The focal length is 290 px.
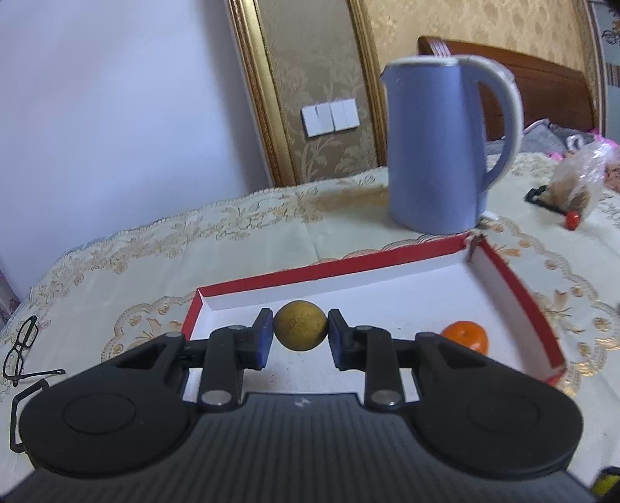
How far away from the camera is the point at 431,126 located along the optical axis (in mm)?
300

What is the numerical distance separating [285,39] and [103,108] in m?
0.592

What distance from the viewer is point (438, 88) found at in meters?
0.274

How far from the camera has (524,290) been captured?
0.659ft

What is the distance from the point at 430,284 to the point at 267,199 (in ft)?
1.285

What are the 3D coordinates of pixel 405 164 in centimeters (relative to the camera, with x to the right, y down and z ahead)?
(13.6, -10.5, 35.0)

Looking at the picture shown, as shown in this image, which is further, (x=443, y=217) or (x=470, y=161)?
(x=443, y=217)

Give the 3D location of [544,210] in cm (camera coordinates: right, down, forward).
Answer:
(39.9, -5.6, 34.7)

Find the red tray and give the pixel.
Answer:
(329, 269)

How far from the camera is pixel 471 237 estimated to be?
0.283 m

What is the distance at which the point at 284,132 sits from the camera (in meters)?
0.788

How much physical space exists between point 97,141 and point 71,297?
0.562 m

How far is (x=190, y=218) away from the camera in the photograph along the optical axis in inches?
23.01

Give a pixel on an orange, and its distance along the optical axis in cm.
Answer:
[466, 336], 18.6 cm

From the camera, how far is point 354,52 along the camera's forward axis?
0.734m

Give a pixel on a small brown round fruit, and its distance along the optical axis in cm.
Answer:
(300, 325), 12.9 cm

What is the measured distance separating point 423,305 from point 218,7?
37.14 inches

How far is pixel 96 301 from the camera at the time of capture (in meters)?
0.385

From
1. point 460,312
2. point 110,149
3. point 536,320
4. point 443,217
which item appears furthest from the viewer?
point 110,149

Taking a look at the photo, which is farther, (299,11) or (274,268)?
(299,11)
